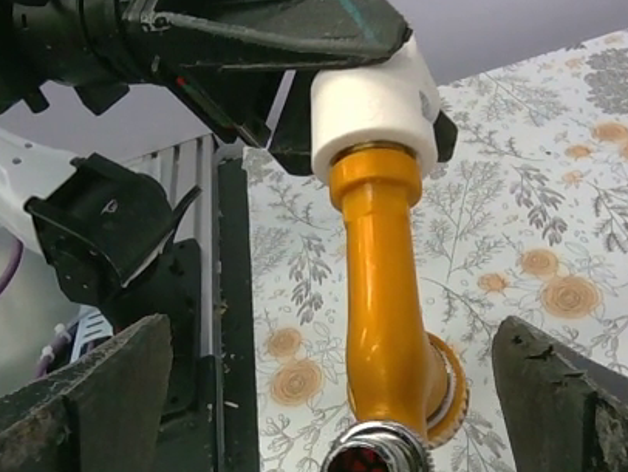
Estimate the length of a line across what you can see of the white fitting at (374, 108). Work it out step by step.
Physical span ≈ 4.0 cm
Edges: (313, 112), (439, 104)
Apparent span = sqrt((439 - 313)^2 + (112 - 104)^2) = 126 px
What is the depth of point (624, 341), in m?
0.386
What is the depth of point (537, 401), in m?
0.118
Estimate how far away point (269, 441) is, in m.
0.400
